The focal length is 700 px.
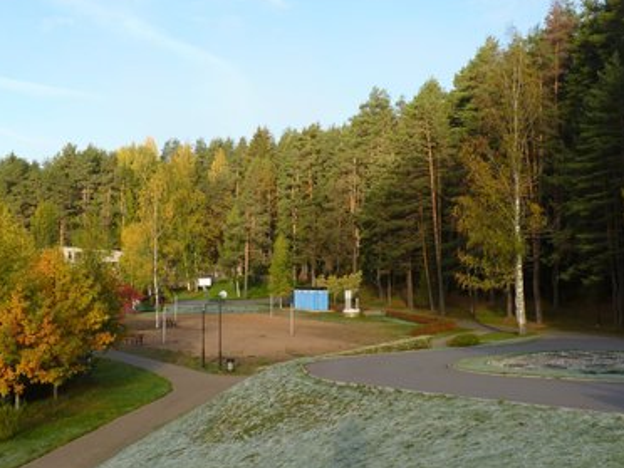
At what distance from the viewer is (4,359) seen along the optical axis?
26504mm

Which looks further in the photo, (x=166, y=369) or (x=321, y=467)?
(x=166, y=369)

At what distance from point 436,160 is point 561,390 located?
148ft

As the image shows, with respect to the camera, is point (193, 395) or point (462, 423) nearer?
point (462, 423)

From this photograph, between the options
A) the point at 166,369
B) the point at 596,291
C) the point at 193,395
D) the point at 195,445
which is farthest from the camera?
the point at 596,291

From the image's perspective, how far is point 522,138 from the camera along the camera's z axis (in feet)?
136

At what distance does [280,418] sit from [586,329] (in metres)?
29.6

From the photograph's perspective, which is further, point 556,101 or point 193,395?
point 556,101

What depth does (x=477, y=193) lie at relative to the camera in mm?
44632

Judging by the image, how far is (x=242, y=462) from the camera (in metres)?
16.4

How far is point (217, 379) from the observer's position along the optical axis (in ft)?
102

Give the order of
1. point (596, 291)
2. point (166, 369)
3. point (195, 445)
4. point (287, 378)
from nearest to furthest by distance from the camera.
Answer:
point (195, 445) < point (287, 378) < point (166, 369) < point (596, 291)

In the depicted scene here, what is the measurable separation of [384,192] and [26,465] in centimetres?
5062

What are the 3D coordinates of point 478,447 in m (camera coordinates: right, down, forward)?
(3.26, 4.19, 13.93)

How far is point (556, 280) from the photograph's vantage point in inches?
2039

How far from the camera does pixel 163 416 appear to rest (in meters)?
24.7

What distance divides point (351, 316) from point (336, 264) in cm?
1952

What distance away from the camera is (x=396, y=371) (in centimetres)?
2402

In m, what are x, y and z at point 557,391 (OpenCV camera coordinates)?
(6.36, 4.12, 18.70)

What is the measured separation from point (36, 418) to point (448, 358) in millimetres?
16160

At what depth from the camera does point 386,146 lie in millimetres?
75188

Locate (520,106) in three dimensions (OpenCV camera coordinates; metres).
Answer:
(11.86, -7.26, 41.46)

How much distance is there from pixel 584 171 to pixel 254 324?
85.1ft
